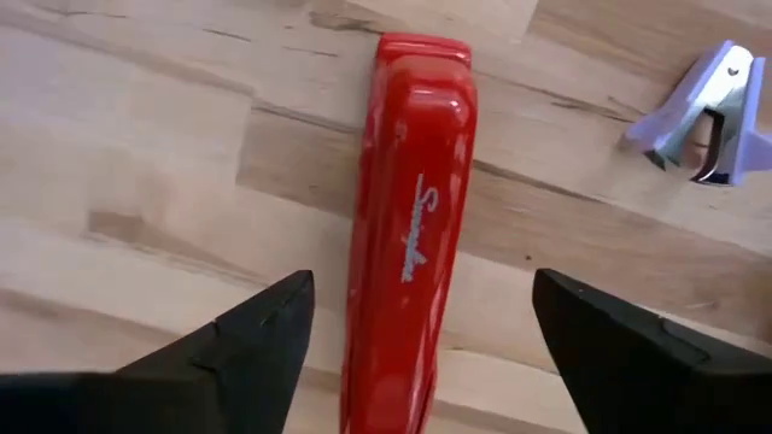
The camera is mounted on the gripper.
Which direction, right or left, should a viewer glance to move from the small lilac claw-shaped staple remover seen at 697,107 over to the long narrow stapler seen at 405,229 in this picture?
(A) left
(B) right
(A)
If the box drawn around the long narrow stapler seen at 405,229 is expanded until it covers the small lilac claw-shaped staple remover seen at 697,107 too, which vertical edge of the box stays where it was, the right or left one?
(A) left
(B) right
(A)
